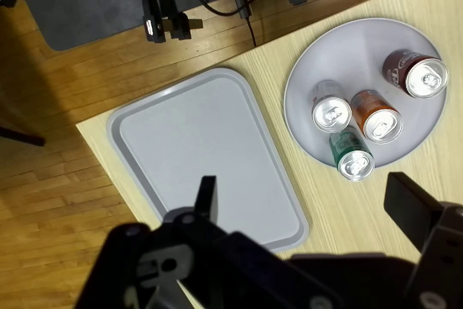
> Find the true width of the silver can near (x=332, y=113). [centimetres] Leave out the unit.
4.9
